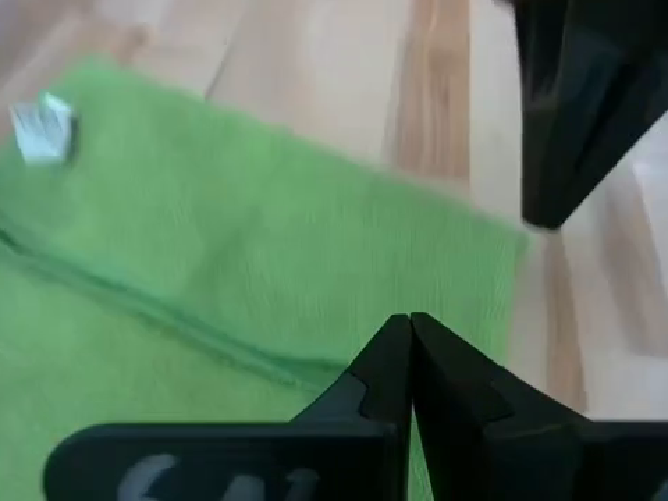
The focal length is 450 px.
Between point (99, 38) and the small white label at (46, 125), which is at greater depth?
Point (99, 38).
Roughly how far is point (99, 38) from the small white label at (46, 125) in the actual scene?
82 millimeters.
Which is farther out, point (350, 223) or point (85, 359)?
Point (350, 223).
Find the distance between point (514, 301) and point (121, 216).
167 millimeters.
Give an estimate of the distance between point (103, 210) and point (350, 223).
103 millimeters.
In this picture, how far from the camera is point (514, 301)?
182 millimeters.
I'd like the distance from the camera to point (146, 267).
180 millimeters.
I'm wondering how far point (85, 359) is from point (146, 267).
39 millimeters.
